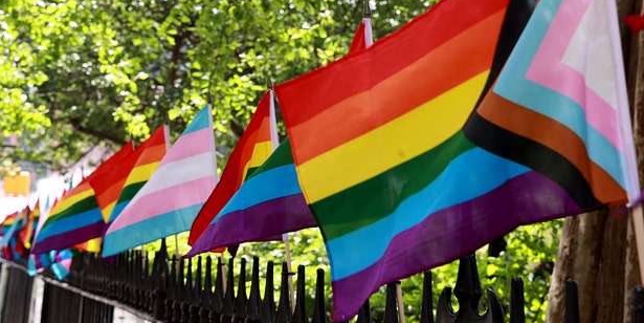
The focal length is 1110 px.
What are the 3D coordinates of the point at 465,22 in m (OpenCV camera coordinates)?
(0.43, -0.42, 3.34)

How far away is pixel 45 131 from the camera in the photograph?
20558 millimetres

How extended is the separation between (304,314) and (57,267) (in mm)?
7133

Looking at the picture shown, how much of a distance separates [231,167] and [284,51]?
7.73 metres

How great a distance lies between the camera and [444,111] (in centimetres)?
330

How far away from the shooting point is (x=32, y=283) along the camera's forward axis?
568 inches

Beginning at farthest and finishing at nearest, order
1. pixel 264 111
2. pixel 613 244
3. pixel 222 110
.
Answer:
1. pixel 222 110
2. pixel 613 244
3. pixel 264 111

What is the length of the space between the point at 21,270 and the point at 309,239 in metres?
6.96

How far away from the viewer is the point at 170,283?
6.14 m

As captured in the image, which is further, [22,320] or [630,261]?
[22,320]

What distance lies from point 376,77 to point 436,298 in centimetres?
499

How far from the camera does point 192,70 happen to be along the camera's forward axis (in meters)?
15.3

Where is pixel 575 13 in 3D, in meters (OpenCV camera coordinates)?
(0.64, -0.38, 2.82)

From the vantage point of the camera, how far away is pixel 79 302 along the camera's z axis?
30.8 ft

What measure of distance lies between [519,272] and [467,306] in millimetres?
5550

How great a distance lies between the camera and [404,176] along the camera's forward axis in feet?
10.7

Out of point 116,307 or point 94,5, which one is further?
point 94,5

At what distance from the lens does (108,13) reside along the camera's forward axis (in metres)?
14.3

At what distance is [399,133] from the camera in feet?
11.1

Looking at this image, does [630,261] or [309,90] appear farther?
[630,261]

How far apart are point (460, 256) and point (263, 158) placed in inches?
96.0

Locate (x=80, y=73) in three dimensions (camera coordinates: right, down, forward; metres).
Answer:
(-3.98, -1.44, 18.24)

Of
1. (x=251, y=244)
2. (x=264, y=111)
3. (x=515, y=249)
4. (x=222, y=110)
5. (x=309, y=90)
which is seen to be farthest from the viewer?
(x=222, y=110)
